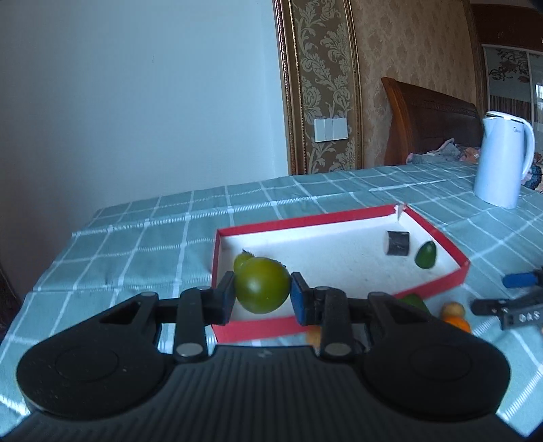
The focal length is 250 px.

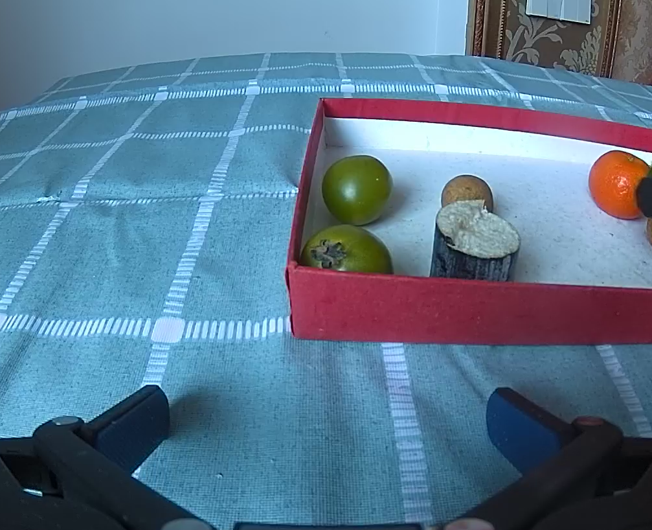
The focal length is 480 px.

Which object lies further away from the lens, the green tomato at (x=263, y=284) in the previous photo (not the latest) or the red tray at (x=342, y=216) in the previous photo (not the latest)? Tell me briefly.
That would be the red tray.
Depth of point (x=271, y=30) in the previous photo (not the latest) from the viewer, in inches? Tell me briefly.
Approximately 28.1 inches.
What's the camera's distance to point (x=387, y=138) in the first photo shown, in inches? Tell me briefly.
Depth: 46.8 inches.
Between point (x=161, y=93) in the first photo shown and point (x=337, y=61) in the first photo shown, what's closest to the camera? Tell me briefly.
It looks like point (x=161, y=93) in the first photo shown is nearer.
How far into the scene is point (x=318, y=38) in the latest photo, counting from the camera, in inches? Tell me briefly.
It's roughly 30.2 inches from the lens.
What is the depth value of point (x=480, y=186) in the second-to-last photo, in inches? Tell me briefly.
Maybe 18.5 inches.
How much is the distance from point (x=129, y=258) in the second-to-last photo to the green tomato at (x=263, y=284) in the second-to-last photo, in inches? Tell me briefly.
Roughly 12.8 inches.
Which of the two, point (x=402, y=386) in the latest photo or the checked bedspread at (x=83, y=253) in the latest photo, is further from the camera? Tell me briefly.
The checked bedspread at (x=83, y=253) in the latest photo is the more distant one.
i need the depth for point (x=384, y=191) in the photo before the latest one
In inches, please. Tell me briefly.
21.5 inches or so.
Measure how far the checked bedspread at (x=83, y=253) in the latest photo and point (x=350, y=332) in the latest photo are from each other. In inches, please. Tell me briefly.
5.7 inches or so.
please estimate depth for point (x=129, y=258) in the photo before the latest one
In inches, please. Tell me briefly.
Its depth is about 14.6 inches.
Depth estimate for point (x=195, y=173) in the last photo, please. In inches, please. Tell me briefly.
I'd say 11.5 inches.
